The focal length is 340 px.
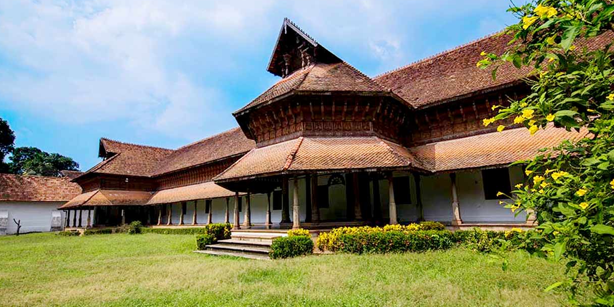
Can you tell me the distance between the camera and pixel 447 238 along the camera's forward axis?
11.0 meters

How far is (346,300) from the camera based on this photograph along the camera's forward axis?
5.93 meters

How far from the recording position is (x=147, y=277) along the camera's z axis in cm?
896

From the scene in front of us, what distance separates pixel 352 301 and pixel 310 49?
1353 centimetres

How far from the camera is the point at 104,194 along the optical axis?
100.0ft

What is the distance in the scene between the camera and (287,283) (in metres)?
7.47

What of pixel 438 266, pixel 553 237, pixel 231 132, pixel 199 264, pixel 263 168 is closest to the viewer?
pixel 553 237

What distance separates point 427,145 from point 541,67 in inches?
554

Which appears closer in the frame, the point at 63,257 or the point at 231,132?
the point at 63,257

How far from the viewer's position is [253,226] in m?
19.4

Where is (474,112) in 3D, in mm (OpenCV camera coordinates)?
(7117, -1756, 14475)

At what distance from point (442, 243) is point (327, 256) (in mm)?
3723

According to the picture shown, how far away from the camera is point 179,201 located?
26.8 metres

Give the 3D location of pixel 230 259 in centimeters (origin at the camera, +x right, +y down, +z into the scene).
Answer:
(-251, 350, 1136)

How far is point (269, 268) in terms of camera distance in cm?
896

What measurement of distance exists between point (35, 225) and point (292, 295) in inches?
1631

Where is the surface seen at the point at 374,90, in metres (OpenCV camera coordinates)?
(2.69, -2.49, 13.54)

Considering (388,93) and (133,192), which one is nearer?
(388,93)

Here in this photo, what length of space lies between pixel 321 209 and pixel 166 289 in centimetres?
1135

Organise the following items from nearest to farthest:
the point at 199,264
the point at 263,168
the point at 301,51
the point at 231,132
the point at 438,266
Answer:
1. the point at 438,266
2. the point at 199,264
3. the point at 263,168
4. the point at 301,51
5. the point at 231,132

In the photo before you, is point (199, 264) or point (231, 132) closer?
point (199, 264)

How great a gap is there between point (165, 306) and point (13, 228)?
130ft

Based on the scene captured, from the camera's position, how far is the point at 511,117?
13829 mm
